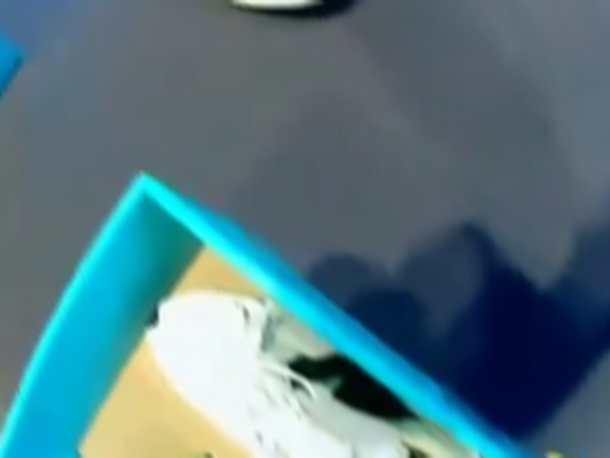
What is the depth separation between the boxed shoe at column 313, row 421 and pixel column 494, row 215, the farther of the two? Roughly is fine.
About 109 mm further away.
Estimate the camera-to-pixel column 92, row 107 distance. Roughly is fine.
444 mm or so.
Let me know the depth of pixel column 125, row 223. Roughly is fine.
I'd estimate 262 mm.
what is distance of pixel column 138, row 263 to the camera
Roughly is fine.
The camera is 305 mm from pixel column 138, row 263.
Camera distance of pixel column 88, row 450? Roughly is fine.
About 370 mm.
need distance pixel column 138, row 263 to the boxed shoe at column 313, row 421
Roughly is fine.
Around 166 mm.
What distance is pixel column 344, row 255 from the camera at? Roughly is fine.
About 370 mm from the camera.
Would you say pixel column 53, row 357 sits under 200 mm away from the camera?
No.
